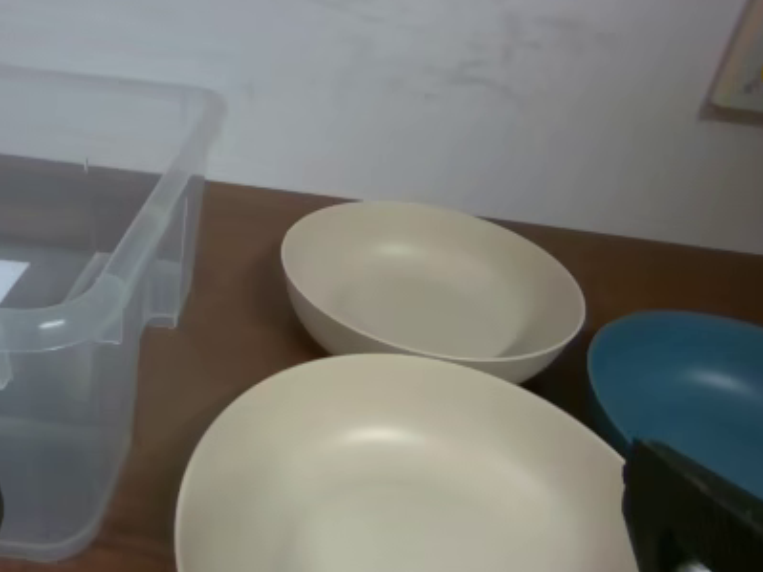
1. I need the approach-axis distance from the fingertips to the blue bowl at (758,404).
0.233 metres
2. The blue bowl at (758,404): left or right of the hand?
right
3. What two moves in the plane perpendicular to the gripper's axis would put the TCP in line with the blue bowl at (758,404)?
right: 0.280 metres, then down: 0.169 metres
